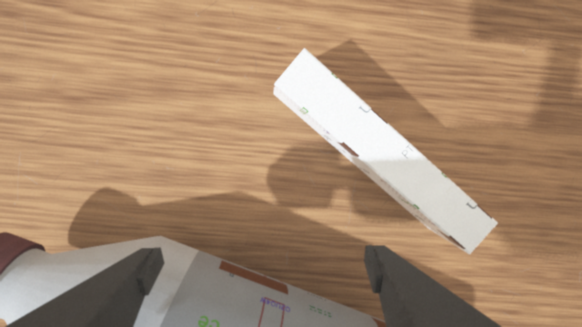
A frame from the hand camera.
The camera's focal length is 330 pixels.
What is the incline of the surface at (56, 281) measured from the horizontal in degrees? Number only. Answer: 54
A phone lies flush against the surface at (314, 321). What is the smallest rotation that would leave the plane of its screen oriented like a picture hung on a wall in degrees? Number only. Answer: 20
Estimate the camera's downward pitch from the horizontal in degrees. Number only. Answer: 83
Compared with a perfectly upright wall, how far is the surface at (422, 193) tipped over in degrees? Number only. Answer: 90
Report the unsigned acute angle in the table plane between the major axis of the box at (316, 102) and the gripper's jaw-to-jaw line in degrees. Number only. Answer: 41
